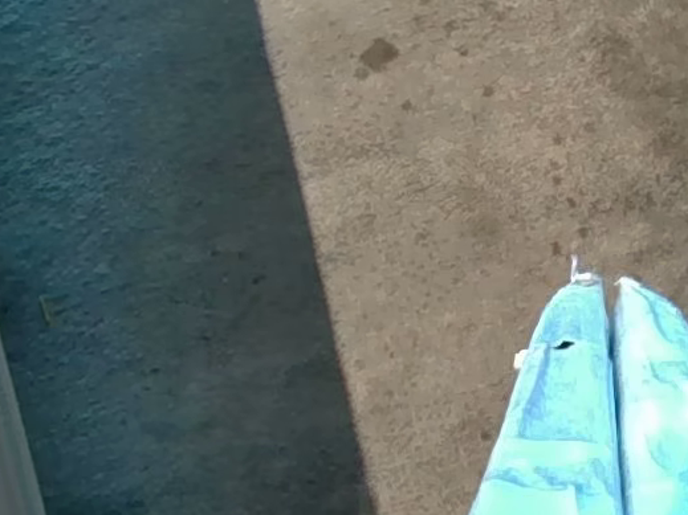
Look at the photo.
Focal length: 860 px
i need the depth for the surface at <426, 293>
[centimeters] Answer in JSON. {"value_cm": 56.3}
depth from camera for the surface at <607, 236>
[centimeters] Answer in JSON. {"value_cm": 53.8}
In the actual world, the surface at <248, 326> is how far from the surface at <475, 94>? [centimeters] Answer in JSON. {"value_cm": 21.1}
